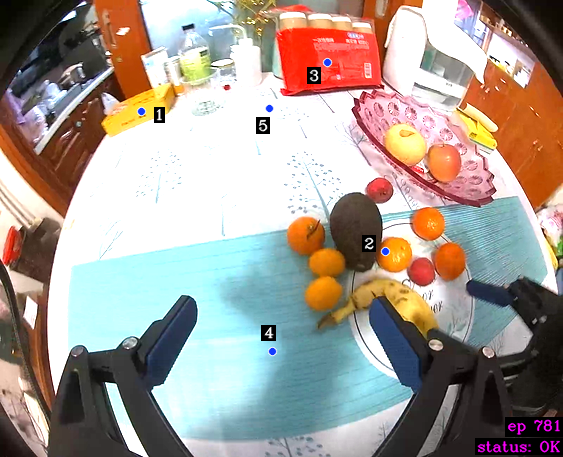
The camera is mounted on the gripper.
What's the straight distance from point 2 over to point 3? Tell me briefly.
The direct distance between point 2 and point 3 works out to 16.2 inches.

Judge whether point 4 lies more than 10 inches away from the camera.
No

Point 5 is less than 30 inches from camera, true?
Yes

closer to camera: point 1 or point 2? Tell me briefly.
Between point 1 and point 2, the one closer to the camera is point 2.

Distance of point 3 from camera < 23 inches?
Yes

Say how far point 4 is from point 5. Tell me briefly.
Taking depth into account, point 4 and point 5 are 16.4 inches apart.

